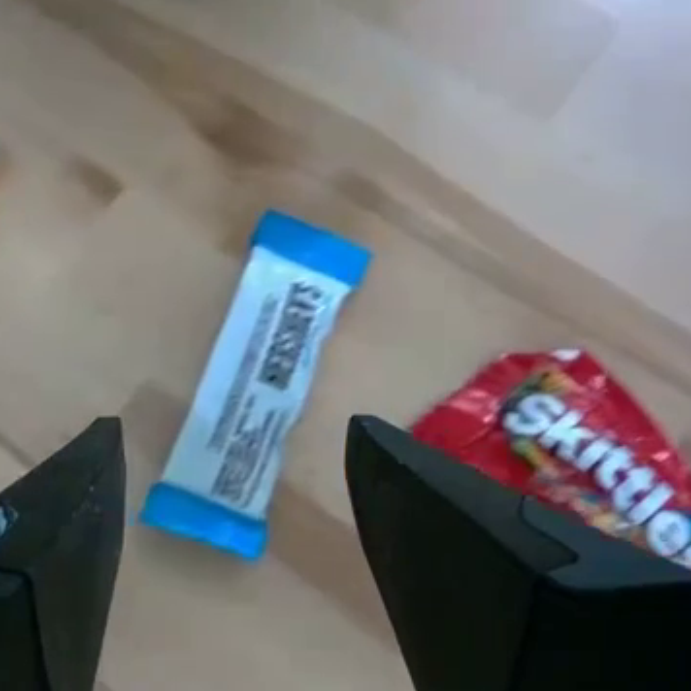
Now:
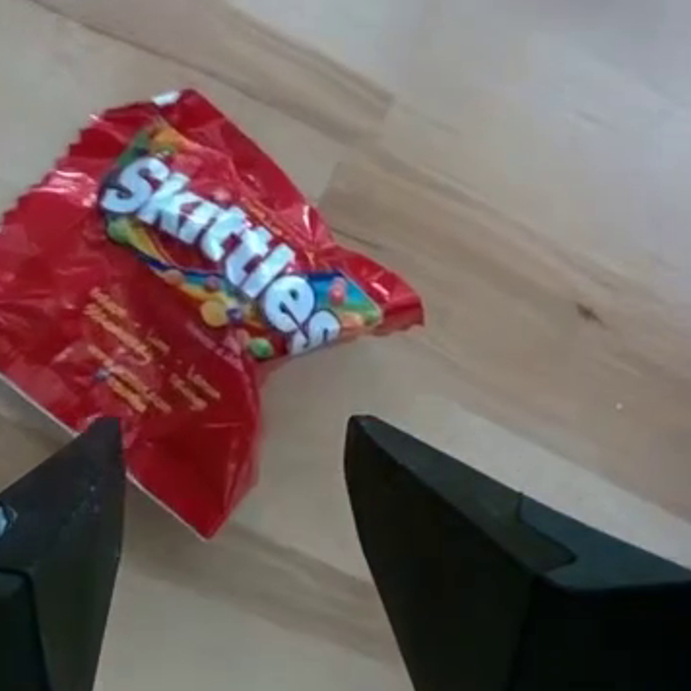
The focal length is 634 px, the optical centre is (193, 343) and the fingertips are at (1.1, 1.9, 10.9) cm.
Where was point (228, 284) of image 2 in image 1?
[616, 507]
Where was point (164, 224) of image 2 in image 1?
[561, 450]
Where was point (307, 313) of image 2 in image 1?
[683, 543]
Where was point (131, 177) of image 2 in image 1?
[530, 407]
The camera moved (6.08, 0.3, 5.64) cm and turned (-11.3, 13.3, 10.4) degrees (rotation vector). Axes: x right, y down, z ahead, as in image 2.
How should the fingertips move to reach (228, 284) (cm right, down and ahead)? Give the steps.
In image 1: (616, 507)
Lens distortion: small
Without the rotation = (616, 507) rotated by (11.3, -13.3, -10.4) degrees = (432, 312)
Parallax in x = 432 − 228 = 204 px
Pixels from centre = 432 − 193 = 239 px
Depth = (focal length × move right − pixels from centre × move ahead) ÷ parallax = (634 × 6.08 − 239 × 5.64) ÷ 204 = (3854.72 − 1347.96) ÷ 204 = 2506.76 ÷ 204 = 12.3 cm
Right of the camera = (x − centre x) × depth ÷ focal length = (228 − 193) × 12.3 ÷ 634 = 0.7 cm
Down from the camera = (y − centre y) × depth ÷ focal length = (284 − 343) × 12.3 ÷ 634 = -1.1 cm
Offset = (right, down, depth) − fingertips = (0.7, -1.1, 12.3) − (1.1, 1.9, 10.9) = (-0.4, -3.0, 1.4) cm
Between the fingers? no
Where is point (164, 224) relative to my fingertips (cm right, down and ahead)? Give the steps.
In image 1: (561, 450)
Lens distortion: small
Without the rotation = (561, 450) rotated by (11.3, -13.3, -10.4) degrees = (385, 271)
Parallax in x = 385 − 164 = 221 px
Pixels from centre = 385 − 193 = 192 px
Depth = (focal length × move right − pixels from centre × move ahead) ÷ parallax = (634 × 6.08 − 192 × 5.64) ÷ 221 = (3854.72 − 1082.88) ÷ 221 = 2771.84 ÷ 221 = 12.5 cm
Right of the camera = (x − centre x) × depth ÷ focal length = (164 − 193) × 12.5 ÷ 634 = -0.6 cm
Down from the camera = (y − centre y) × depth ÷ focal length = (224 − 343) × 12.5 ÷ 634 = -2.3 cm
Offset = (right, down, depth) − fingertips = (-0.6, -2.3, 12.5) − (1.1, 1.9, 10.9) = (-1.7, -4.2, 1.6) cm
Between the fingers? no
